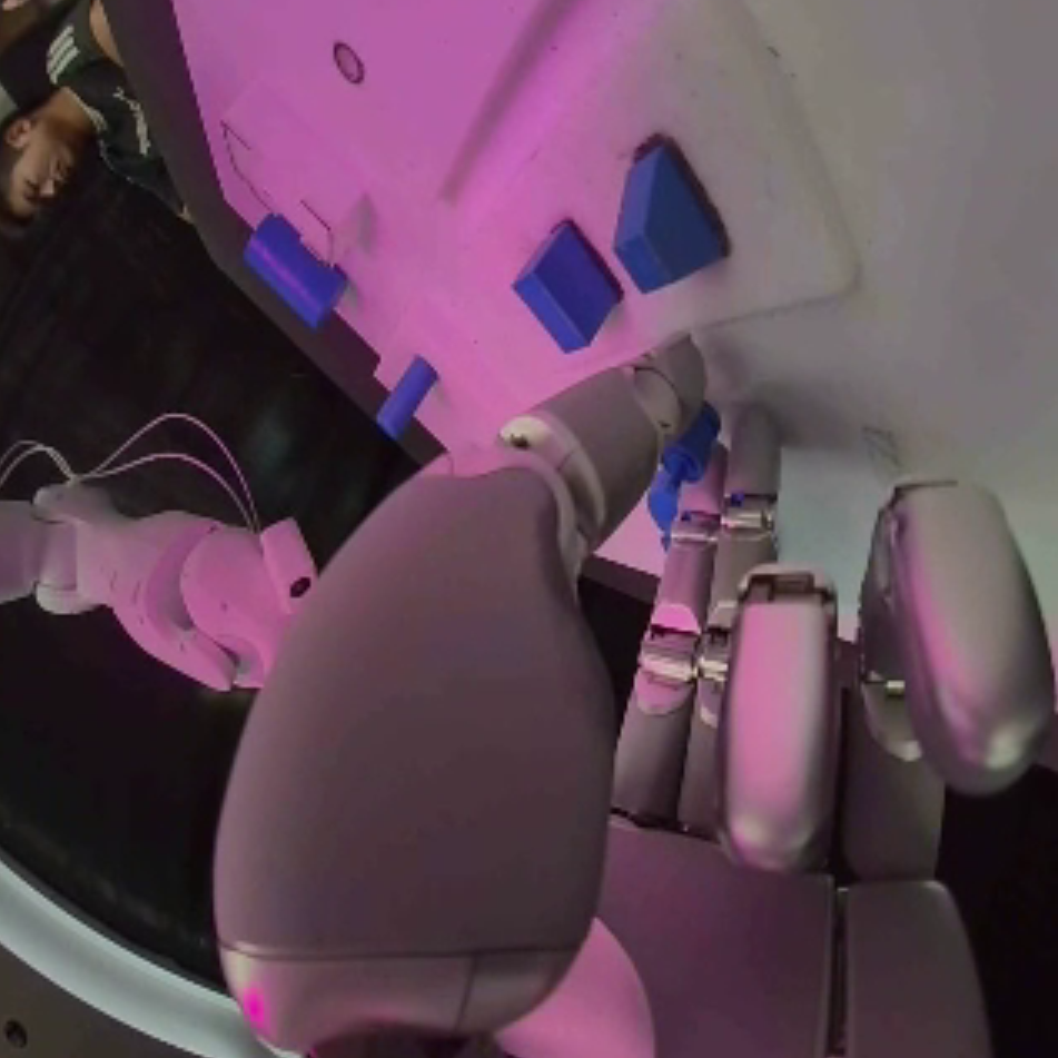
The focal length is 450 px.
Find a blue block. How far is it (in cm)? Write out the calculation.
Location: (565, 285)
Edge pixels: (540, 252), (600, 328)
Size in pixels = sqrt((600 - 540)^2 + (328 - 252)^2) = 97 px
Actual size ≈ 2.1 cm
Distance from the camera = focal length * actual size / size in pixels = 450 * 2.1 / 97 = 9.7 cm
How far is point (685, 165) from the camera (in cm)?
7.2
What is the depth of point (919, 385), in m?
0.082
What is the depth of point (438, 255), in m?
0.158
